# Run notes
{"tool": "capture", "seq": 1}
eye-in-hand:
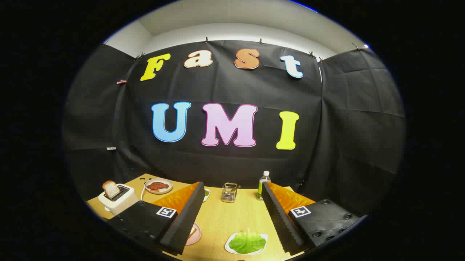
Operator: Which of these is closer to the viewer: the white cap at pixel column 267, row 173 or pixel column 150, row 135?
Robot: The white cap at pixel column 267, row 173.
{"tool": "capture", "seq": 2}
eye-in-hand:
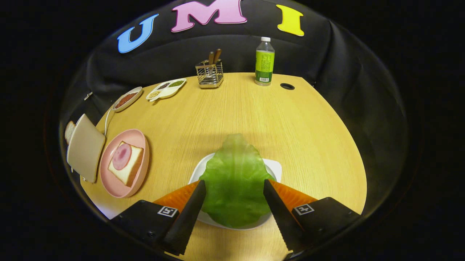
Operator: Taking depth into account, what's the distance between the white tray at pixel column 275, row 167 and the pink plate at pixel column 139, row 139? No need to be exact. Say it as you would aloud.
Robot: Thirty centimetres.
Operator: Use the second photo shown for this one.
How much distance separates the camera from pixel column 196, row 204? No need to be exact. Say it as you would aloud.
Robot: Ten centimetres.
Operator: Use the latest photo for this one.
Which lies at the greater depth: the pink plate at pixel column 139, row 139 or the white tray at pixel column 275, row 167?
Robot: The pink plate.
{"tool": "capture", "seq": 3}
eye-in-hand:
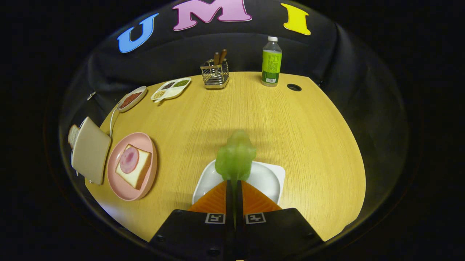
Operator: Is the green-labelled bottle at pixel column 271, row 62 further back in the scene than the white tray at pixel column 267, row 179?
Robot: Yes.
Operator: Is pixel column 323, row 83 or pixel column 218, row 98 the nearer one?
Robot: Pixel column 218, row 98.
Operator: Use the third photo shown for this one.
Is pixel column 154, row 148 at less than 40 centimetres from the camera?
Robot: Yes.
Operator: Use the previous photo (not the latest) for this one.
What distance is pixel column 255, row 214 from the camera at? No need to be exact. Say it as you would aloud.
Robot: Twelve centimetres.
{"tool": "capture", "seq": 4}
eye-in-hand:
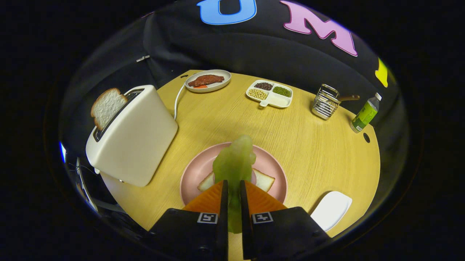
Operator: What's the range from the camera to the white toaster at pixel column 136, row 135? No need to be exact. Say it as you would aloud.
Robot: Sixteen centimetres.
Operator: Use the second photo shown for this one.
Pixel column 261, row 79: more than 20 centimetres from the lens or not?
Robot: Yes.
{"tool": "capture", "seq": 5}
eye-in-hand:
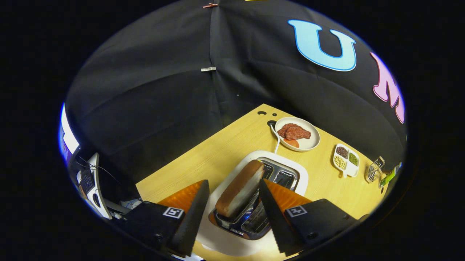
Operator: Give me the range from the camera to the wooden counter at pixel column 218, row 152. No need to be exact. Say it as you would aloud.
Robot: Forty-two centimetres.
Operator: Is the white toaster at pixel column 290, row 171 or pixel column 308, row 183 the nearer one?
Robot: The white toaster at pixel column 290, row 171.
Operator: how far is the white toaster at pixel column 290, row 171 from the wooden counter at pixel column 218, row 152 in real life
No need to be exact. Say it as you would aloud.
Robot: Thirty centimetres.
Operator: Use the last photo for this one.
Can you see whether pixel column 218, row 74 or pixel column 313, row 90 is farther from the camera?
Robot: Pixel column 218, row 74.
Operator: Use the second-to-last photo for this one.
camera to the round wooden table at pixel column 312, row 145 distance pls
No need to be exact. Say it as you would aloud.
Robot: Twenty-seven centimetres.
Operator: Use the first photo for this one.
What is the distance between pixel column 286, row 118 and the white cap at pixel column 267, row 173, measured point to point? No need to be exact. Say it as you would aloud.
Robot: Forty-eight centimetres.
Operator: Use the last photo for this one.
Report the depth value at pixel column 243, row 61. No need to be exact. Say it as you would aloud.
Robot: Fifty-nine centimetres.
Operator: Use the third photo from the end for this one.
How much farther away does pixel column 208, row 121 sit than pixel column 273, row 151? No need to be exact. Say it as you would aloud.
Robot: Seven centimetres.
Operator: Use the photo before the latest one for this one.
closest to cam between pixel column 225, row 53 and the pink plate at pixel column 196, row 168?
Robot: The pink plate at pixel column 196, row 168.
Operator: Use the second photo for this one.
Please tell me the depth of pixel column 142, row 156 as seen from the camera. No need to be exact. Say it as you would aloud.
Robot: Nineteen centimetres.
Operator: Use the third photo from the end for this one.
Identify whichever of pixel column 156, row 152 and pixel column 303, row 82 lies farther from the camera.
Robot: Pixel column 303, row 82.
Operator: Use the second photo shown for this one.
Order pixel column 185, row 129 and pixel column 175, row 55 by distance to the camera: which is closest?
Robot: Pixel column 185, row 129.
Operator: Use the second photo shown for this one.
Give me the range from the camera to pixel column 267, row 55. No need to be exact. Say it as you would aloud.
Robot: Twenty-seven centimetres.
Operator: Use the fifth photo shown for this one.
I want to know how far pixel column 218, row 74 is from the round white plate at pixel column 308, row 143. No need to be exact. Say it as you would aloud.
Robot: Seventy centimetres.
